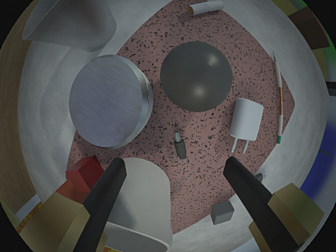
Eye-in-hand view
Q: In this photo, does the block near (84, 173) lie less than 6 centimetres from the point the shot was taken from?
A: no
Q: What's the depth of the plug near (180, 146) in this frame? [cm]
A: roughly 11.4 centimetres
Q: Say how far the charger near (245, 121) is from the block near (84, 173). [cm]
A: roughly 18.4 centimetres
Q: depth from camera for the pen near (279, 99)
[cm]
A: roughly 10.8 centimetres
Q: Find the distance between the mug near (141, 210) and the camera. [cm]
A: roughly 6.3 centimetres
